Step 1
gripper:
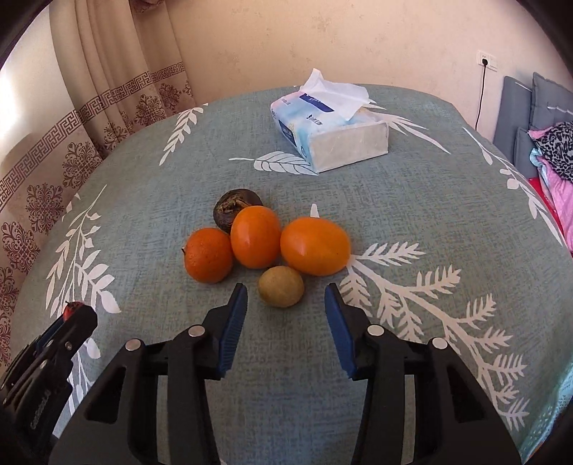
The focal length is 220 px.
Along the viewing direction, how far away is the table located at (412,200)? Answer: ~0.169 meters
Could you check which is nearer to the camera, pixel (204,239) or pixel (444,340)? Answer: pixel (444,340)
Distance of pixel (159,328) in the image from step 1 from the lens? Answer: ~0.135 meters
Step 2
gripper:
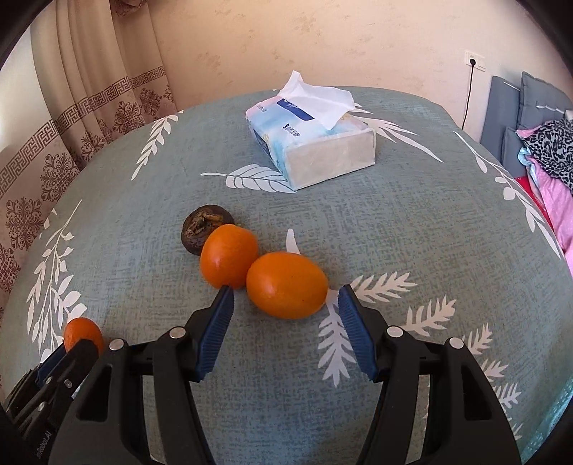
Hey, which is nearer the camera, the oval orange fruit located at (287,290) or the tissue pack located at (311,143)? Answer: the oval orange fruit
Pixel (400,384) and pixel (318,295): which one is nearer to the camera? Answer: pixel (400,384)
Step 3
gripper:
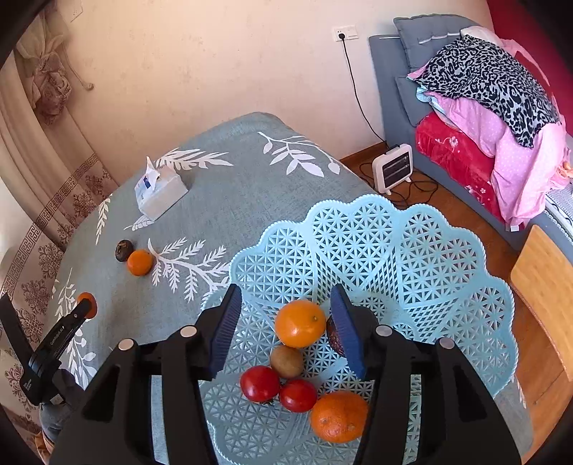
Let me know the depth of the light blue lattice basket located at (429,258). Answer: ~0.137 meters
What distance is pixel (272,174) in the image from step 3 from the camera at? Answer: ~0.323 meters
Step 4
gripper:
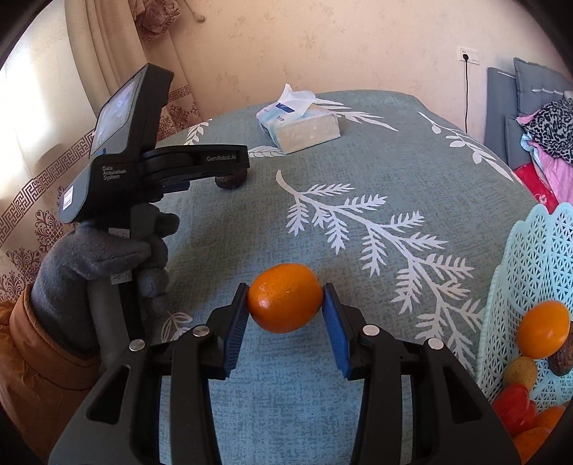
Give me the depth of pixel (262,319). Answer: ~0.106 meters
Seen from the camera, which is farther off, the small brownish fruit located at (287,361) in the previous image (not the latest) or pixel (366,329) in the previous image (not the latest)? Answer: the small brownish fruit located at (287,361) in the previous image (not the latest)
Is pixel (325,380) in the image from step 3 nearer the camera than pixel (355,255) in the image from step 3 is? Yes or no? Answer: yes
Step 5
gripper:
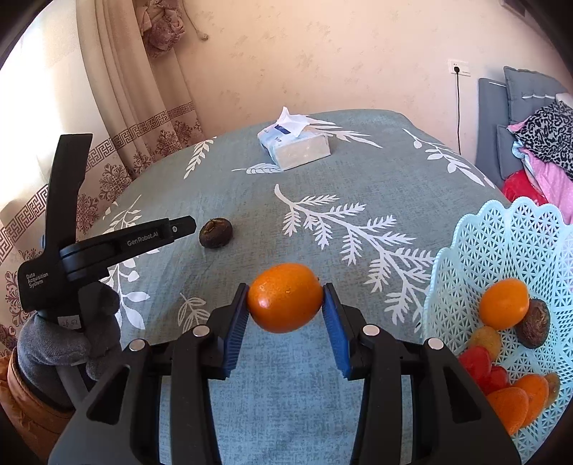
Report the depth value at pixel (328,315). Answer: ~0.103 meters
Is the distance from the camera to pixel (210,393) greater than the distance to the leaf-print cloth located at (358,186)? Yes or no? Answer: no
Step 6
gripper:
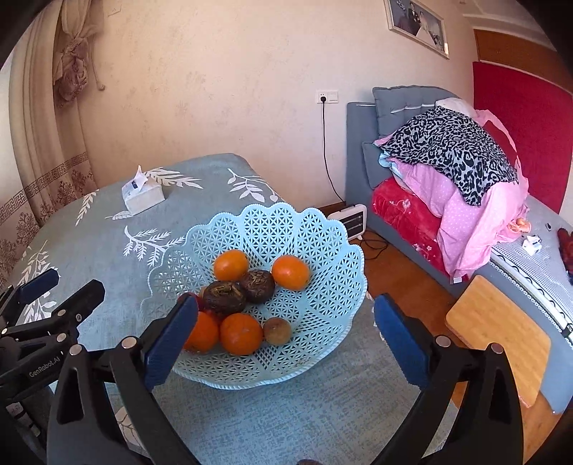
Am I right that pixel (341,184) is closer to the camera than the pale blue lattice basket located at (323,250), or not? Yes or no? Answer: no
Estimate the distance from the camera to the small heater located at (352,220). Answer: ~1.394 meters
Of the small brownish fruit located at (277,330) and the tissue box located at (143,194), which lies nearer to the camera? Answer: the small brownish fruit
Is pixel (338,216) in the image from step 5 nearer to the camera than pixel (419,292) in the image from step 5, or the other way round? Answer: pixel (419,292) in the image from step 5
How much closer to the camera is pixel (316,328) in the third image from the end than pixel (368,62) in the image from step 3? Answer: 0.872 meters
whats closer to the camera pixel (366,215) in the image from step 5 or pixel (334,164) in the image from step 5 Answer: pixel (366,215) in the image from step 5
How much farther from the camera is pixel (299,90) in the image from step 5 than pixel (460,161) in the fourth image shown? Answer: 0.738 meters
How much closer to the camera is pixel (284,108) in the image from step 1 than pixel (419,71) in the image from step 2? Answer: 0.442 meters
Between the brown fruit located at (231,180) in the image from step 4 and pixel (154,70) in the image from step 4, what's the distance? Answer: ~0.161 meters
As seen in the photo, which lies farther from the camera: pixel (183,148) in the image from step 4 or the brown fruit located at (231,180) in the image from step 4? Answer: the brown fruit located at (231,180) in the image from step 4
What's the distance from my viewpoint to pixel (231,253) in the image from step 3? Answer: ~0.258 meters
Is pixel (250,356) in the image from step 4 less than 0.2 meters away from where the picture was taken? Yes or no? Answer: yes
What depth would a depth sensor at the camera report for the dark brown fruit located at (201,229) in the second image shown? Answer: ~0.148 meters
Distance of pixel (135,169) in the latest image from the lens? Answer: ~1.033 meters
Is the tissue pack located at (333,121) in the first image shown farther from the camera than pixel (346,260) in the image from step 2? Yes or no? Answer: yes
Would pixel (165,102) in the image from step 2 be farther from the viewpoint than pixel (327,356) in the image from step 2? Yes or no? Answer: yes
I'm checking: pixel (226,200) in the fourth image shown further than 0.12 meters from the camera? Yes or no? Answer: yes
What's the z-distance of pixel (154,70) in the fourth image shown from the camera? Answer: ~0.106 meters
